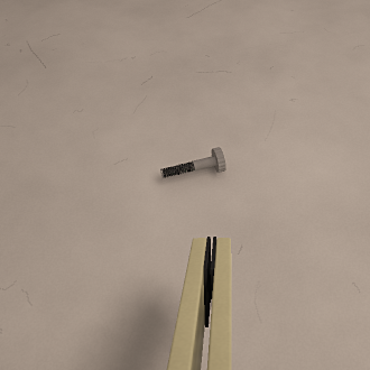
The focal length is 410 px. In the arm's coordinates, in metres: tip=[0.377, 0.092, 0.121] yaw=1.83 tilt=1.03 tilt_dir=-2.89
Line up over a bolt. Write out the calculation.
Bolt: at (197, 165)
Going straight down, the gripper lands at: (215, 321)
Gap right in the image ~ -0.009 m
Gap up in the image ~ 0.074 m
Image right, in the arm's axes = (cos(yaw), sin(yaw)) = (cos(1.83), sin(1.83)) = (-0.256, 0.967)
Image up, in the arm's axes = (-sin(yaw), cos(yaw)) = (-0.967, -0.256)
Move = gap right * image right + gap up * image up = -0.009 * (-0.256, 0.967) + 0.074 * (-0.967, -0.256) = (-0.069, -0.028) m
Goal = tip + move = (0.377, 0.092) + (-0.069, -0.028) = (0.308, 0.064) m
Length of the move = sqrt((-0.069)**2 + (-0.028)**2) = 0.074 m
Lined up to begin with (within 0.02 m)? 0.074 >= 0.02, so no
